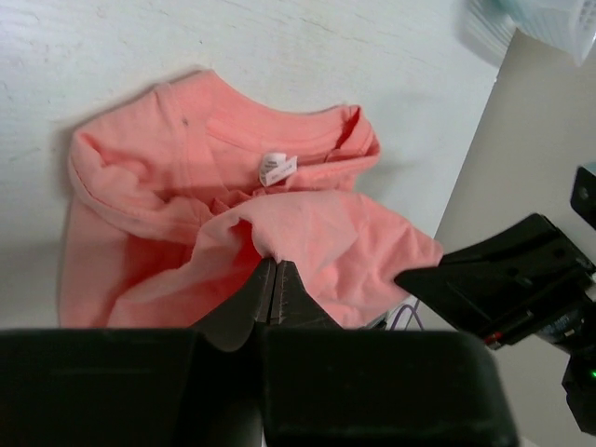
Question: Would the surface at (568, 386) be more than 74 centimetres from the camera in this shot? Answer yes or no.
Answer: No.

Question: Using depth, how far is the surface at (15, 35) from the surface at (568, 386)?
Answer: Roughly 46.1 centimetres.

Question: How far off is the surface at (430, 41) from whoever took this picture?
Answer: Roughly 35.9 centimetres.

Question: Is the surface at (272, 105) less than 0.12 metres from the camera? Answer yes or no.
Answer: No.

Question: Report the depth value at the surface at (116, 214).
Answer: Roughly 16.3 centimetres.

